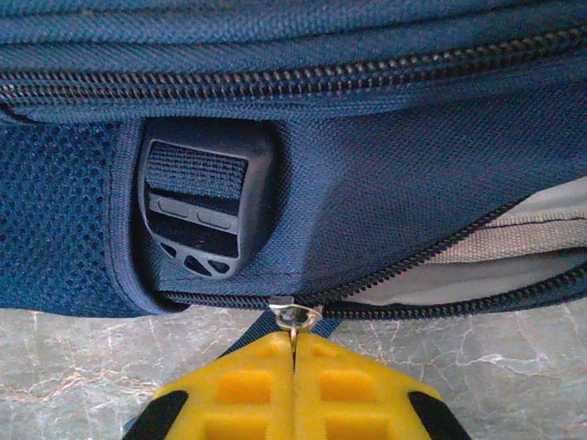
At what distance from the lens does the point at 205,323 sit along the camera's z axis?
15.1cm

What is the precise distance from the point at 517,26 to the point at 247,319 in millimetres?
127

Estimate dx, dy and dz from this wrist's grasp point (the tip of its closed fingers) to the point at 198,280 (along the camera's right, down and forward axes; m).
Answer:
(-0.028, -0.017, 0.007)

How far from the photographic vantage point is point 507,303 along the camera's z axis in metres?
0.10

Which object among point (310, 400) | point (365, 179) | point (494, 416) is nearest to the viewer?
point (310, 400)

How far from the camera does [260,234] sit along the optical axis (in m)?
0.09

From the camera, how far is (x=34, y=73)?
7.7 centimetres

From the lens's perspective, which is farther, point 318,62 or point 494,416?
point 494,416

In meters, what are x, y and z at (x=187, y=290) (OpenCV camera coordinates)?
(-0.032, 0.021, 0.103)

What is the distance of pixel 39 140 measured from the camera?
0.09 m

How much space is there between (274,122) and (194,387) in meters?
0.06

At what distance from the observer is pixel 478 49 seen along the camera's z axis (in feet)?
0.22

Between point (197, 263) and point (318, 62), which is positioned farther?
point (197, 263)

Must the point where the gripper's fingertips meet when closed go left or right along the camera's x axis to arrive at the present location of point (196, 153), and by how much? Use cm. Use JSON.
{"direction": "left", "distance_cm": 2.3}

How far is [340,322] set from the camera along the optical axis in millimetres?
134

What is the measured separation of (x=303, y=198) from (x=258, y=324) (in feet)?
0.21

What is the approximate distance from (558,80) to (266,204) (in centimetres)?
6.5

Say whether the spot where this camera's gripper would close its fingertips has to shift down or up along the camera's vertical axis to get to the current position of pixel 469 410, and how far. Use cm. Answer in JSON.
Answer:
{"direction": "down", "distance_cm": 3.0}

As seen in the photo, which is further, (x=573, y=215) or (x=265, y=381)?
(x=573, y=215)

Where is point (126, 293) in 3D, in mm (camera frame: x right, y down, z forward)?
(-49, 22, 102)

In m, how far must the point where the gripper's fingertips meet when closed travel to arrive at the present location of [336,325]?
0.04

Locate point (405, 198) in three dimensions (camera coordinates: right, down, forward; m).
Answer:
(0.026, -0.004, 0.086)

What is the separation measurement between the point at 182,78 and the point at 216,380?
0.06 m

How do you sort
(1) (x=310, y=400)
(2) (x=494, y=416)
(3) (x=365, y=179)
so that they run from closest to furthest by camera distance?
(1) (x=310, y=400) < (3) (x=365, y=179) < (2) (x=494, y=416)

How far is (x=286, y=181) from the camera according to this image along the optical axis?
8.5 cm

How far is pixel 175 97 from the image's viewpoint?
75mm
